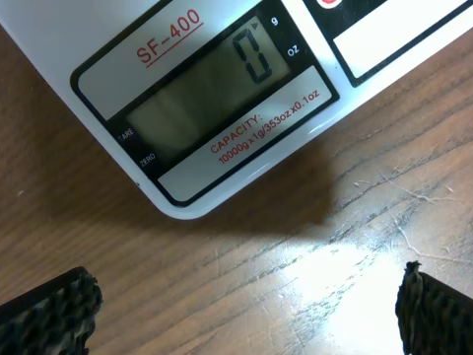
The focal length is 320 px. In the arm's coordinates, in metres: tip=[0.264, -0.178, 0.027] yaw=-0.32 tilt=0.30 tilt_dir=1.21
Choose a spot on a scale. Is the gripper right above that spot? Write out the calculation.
Scale: pixel (199, 108)
Spot straight below the gripper: (247, 245)
Gap right in the image ≈ -0.016 m
Gap up in the image ≈ 0.054 m
Image right, in the arm's axes = (cos(yaw), sin(yaw)) = (cos(-0.32), sin(-0.32)) = (0.949, -0.315)
Image up, in the arm's axes = (-sin(yaw), cos(yaw)) = (0.315, 0.949)
Move = gap right × image right + gap up × image up = -0.016 × (0.949, -0.315) + 0.054 × (0.315, 0.949) = (0.002, 0.056) m
New position = tip + move = (0.264, -0.178) + (0.002, 0.056) = (0.266, -0.122) m
Distance to move = √(0.002² + 0.056²) = 0.056 m
Lined up (within 0.02 m)? 0.056 ≥ 0.02, so no
